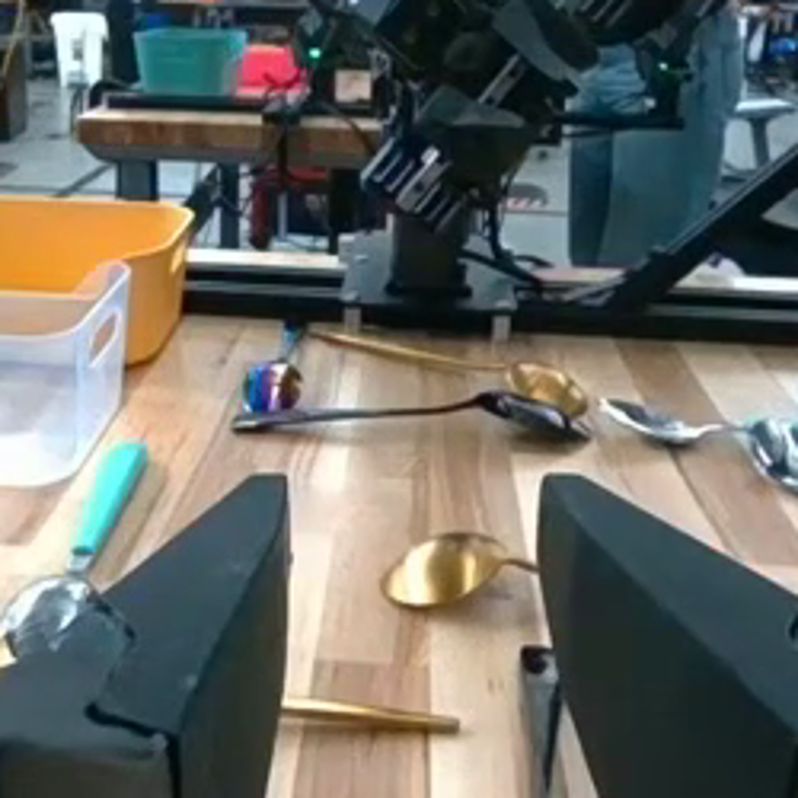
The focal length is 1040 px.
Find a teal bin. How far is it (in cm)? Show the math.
Position in the image: (186, 59)
Edges: (138, 62), (240, 62)
Apparent size = 240 - 138 = 102 px
Physical size ≈ 20.0 cm
Distance from the camera = focal length * physical size / apparent size = 1040 * 20.0 / 102 = 203.9 cm
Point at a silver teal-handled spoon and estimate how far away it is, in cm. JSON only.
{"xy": [790, 461], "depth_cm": 54.4}
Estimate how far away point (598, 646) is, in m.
0.089
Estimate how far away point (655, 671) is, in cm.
7.8
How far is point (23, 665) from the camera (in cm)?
6.5
